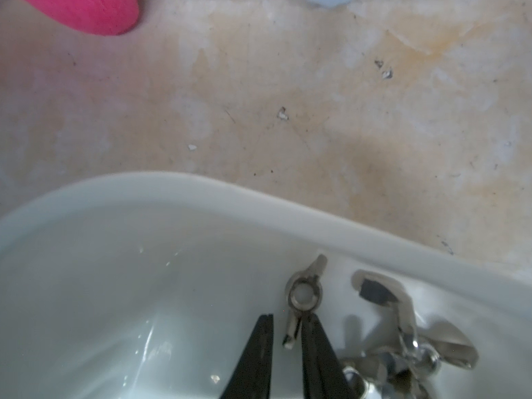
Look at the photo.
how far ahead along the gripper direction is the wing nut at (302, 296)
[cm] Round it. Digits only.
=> 1
